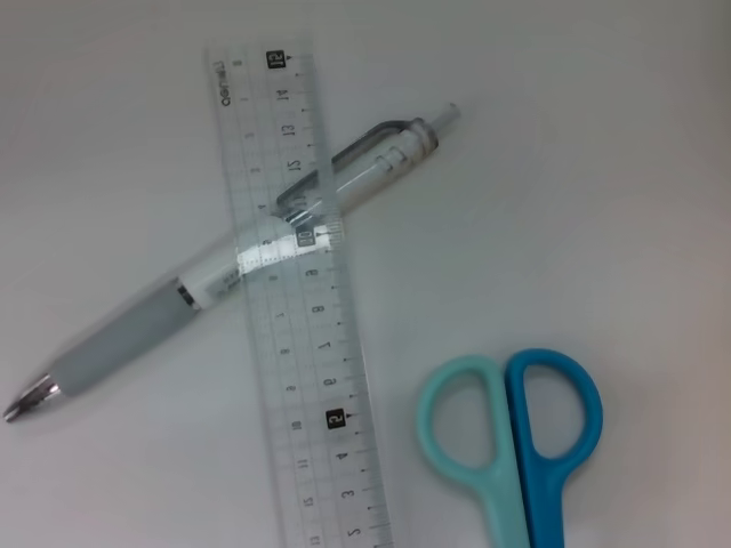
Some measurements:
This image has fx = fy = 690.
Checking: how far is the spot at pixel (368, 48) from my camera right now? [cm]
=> About 20.9cm
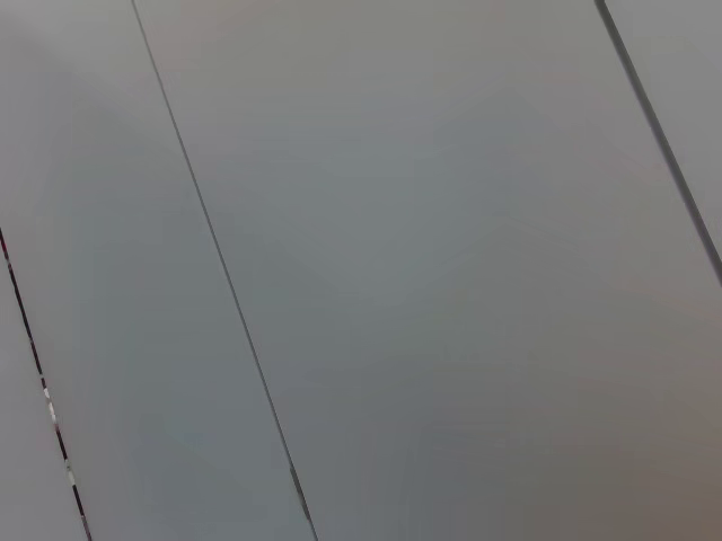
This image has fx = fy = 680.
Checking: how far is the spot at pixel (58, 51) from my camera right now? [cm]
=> About 71.4cm
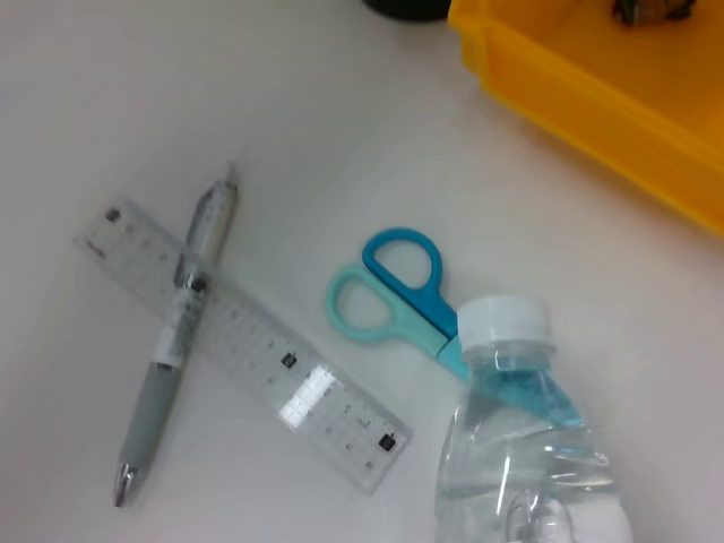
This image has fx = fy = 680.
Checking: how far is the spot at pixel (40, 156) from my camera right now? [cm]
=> About 32.2cm
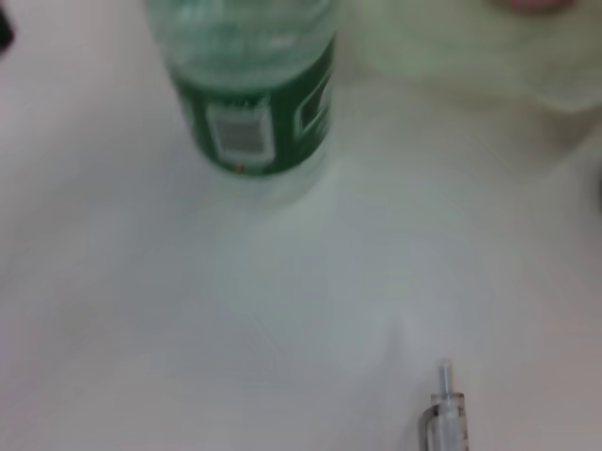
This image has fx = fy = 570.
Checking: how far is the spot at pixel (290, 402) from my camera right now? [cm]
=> About 21.9cm
